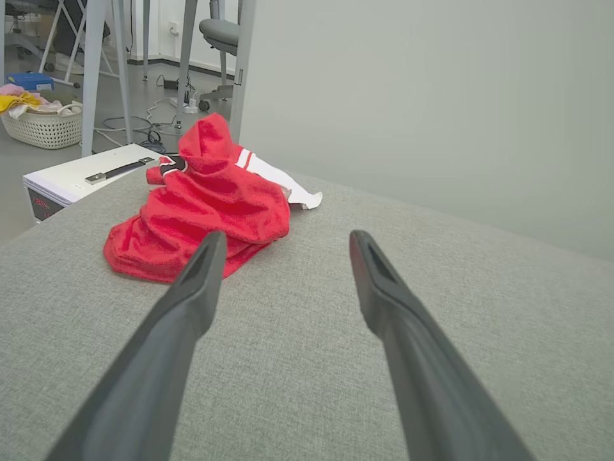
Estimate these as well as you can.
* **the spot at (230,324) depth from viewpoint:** 9 inches
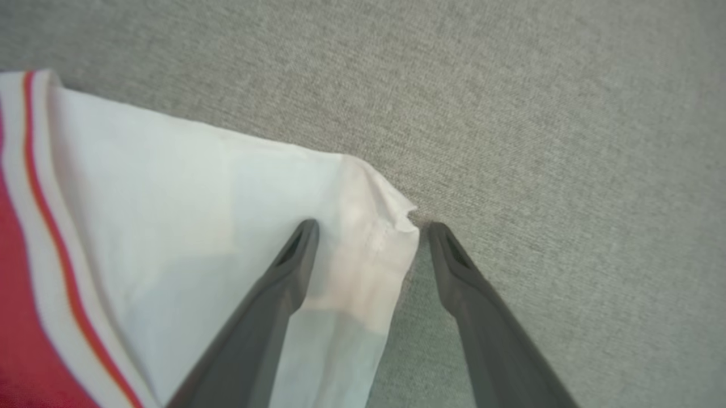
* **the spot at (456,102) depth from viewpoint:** 4 inches
